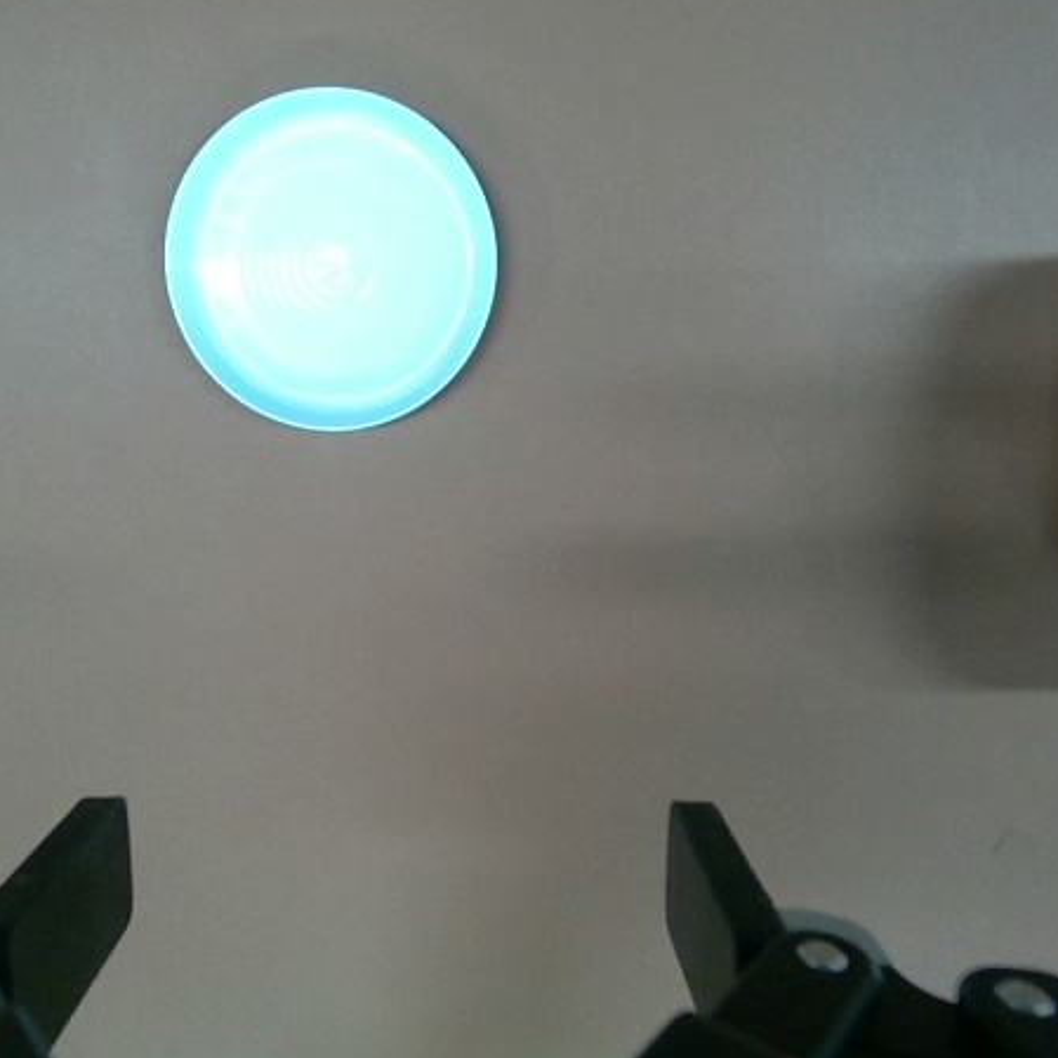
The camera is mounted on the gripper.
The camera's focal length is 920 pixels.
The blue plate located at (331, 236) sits 51 centimetres from the camera.
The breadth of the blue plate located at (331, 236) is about 18 centimetres.
